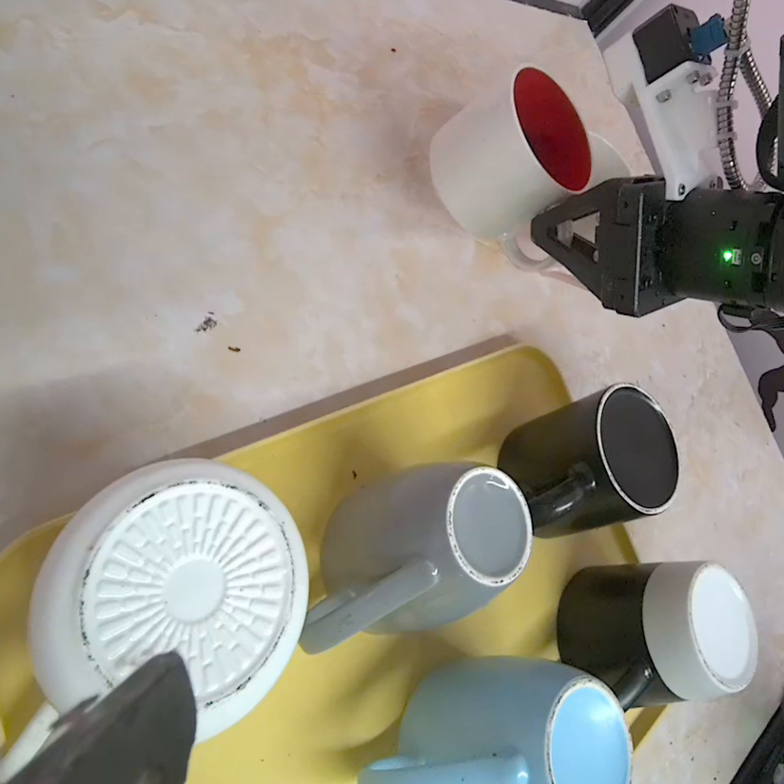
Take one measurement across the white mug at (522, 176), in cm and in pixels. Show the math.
Real span ≈ 10.0 cm
Edge pixels: (460, 223), (585, 129)
Span in the image = sqrt((585 - 460)^2 + (223 - 129)^2) = 156 px
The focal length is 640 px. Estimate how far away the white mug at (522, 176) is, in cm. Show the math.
Depth = focal length * real span / span in the image = 640 * 10.0 / 156 = 41.0 cm
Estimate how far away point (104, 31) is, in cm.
38.2
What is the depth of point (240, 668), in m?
0.23
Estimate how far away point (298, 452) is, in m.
0.36
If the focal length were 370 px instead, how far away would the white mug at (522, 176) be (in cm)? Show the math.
Depth = focal length * real span / span in the image = 370 * 10.0 / 156 = 23.7 cm
